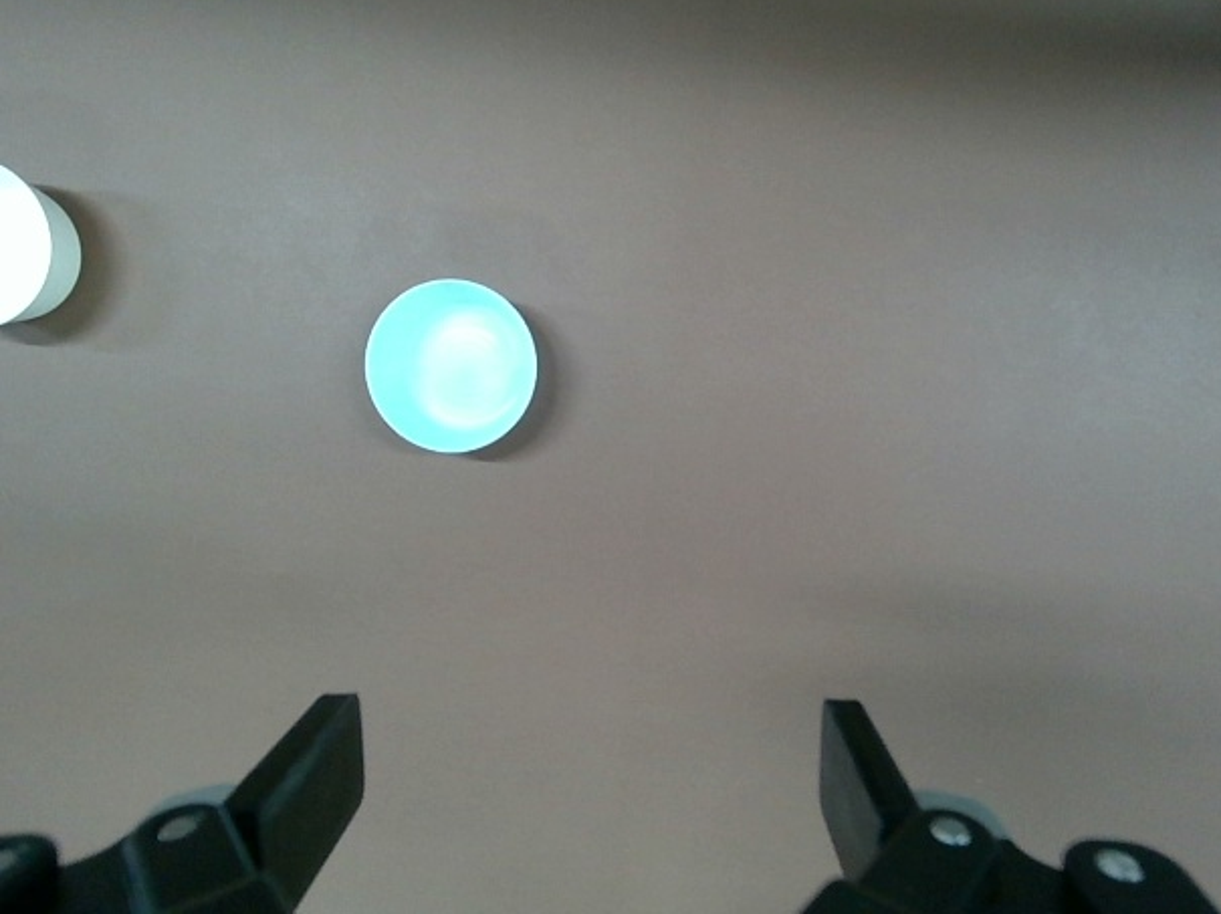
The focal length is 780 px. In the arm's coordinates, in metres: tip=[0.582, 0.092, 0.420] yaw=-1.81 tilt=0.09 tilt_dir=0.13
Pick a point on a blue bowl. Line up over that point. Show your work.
Blue bowl: pixel (451, 364)
Spot straight below the gripper: (650, 496)
Offset right in the image ≈ -0.145 m
Offset up in the image ≈ 0.101 m
Image right, in the arm's axes = (cos(yaw), sin(yaw)) = (cos(-1.81), sin(-1.81)) = (-0.237, -0.972)
Image up, in the arm's axes = (-sin(yaw), cos(yaw)) = (0.972, -0.237)
Move = offset right · image right + offset up · image up = -0.145 · (-0.237, -0.972) + 0.101 · (0.972, -0.237) = (0.133, 0.117) m
Goal = tip + move = (0.582, 0.092) + (0.133, 0.117) = (0.715, 0.209) m
Distance to move = √(0.133² + 0.117²) = 0.177 m
Lined up already (within 0.02 m)? 0.177 ≥ 0.02, so no
